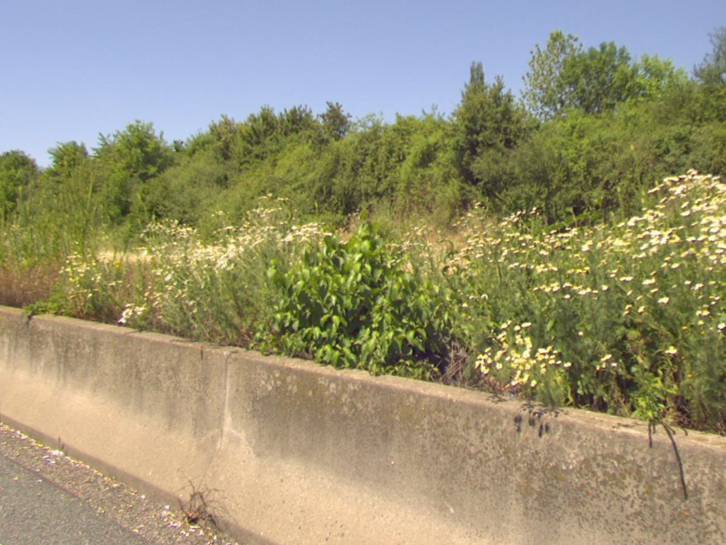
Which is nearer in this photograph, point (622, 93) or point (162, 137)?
point (622, 93)

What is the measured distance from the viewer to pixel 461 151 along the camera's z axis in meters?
33.0

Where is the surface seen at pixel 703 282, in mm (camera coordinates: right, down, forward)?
(1416, 40, 2746)

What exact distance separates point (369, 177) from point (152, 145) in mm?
28679

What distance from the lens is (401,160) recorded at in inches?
1444

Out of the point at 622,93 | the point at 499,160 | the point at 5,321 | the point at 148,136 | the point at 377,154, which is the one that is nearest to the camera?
the point at 5,321

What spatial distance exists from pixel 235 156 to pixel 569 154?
26989 millimetres

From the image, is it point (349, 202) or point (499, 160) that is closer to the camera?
point (499, 160)

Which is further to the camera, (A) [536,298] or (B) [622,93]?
(B) [622,93]

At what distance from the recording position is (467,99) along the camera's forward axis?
34.1 metres

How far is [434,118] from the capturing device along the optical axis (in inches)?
1467

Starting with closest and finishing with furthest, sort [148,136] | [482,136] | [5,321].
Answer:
[5,321], [482,136], [148,136]

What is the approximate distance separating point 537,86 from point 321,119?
13796 mm

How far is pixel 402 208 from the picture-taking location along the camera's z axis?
35.3 m

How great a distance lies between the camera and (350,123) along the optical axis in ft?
135

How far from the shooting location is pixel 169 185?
49190mm

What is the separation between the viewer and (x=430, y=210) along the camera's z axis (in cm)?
3467

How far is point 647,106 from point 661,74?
3281 mm

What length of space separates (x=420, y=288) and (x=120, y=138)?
60.8 m

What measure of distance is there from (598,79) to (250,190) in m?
22.4

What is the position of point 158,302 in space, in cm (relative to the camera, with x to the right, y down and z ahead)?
(-168, 23, 575)

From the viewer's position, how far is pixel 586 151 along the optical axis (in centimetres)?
2760

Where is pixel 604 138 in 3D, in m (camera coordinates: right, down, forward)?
(10.15, -5.47, 27.57)
